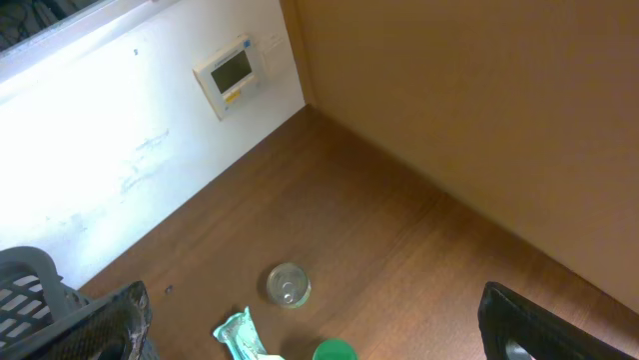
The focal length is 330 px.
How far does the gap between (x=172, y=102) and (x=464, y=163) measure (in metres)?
0.531

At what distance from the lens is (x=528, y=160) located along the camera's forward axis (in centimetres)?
47.2

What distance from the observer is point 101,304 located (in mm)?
76

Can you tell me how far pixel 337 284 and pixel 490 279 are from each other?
0.268 meters

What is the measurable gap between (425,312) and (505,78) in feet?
1.262

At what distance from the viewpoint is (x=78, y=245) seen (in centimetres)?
60.2

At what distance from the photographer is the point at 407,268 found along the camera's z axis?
592 mm

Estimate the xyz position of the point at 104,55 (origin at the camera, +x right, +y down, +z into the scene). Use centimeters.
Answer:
(-30.3, -17.6, 45.8)

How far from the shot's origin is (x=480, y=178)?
56.9 cm

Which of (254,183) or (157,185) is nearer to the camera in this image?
(157,185)

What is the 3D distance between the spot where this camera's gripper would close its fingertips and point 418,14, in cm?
46.0

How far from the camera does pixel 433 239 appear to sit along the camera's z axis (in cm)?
61.5

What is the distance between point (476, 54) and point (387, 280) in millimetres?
391

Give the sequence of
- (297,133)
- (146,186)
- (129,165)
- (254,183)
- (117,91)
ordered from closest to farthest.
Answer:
(117,91)
(129,165)
(146,186)
(254,183)
(297,133)

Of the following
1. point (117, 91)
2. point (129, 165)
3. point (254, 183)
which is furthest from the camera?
point (254, 183)

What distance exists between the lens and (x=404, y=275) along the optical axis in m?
0.586

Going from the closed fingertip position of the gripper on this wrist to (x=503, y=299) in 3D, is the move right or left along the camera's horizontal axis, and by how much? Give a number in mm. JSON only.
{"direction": "right", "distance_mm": 49}

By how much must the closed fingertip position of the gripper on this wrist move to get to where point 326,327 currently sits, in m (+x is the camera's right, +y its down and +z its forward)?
(0.018, 0.220, 0.460)

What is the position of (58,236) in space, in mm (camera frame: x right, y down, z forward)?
(-454, 101, 564)

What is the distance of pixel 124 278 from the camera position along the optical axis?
0.654 m

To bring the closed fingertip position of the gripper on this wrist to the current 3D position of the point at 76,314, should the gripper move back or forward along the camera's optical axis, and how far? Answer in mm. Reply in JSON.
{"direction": "back", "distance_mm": 23}

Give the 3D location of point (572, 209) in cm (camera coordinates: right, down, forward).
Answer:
(37.6, 4.5, 47.1)

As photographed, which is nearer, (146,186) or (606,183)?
(606,183)

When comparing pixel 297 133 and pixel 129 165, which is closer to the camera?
pixel 129 165

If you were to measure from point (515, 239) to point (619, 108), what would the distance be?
0.316 metres

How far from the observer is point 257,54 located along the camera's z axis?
2.078ft

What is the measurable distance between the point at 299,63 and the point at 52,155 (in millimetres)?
489
